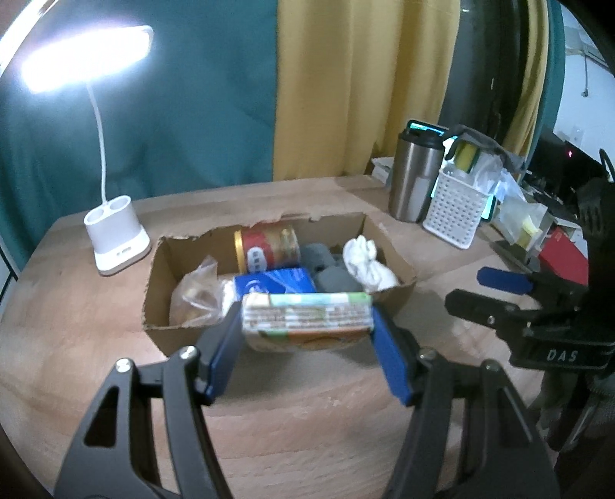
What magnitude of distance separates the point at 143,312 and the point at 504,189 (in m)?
0.51

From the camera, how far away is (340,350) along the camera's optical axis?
22.1 cm

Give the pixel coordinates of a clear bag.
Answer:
(194, 292)

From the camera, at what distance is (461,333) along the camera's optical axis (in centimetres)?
23.2

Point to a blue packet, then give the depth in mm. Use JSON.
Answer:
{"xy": [275, 280], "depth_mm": 221}

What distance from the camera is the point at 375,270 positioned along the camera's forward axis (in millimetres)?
240

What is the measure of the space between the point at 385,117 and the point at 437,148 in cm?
28.1

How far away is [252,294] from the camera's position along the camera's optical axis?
11.0cm

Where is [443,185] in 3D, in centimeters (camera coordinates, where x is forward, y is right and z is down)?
(33.3, 22.8, -10.5)

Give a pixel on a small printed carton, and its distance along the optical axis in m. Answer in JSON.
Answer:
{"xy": [308, 313], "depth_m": 0.107}

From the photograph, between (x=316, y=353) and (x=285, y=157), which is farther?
(x=285, y=157)

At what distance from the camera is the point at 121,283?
254mm

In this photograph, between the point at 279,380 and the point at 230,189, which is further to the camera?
the point at 230,189

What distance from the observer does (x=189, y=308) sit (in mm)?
181

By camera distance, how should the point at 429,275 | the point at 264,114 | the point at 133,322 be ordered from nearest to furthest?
the point at 133,322 < the point at 429,275 < the point at 264,114

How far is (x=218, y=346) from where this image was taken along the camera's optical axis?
7.9 cm

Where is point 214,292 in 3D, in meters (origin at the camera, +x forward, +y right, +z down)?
(0.224, -0.093, 0.045)

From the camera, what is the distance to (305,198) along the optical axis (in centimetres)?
46.4

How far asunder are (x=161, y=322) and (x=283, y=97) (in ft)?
1.39

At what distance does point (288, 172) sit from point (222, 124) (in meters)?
0.19
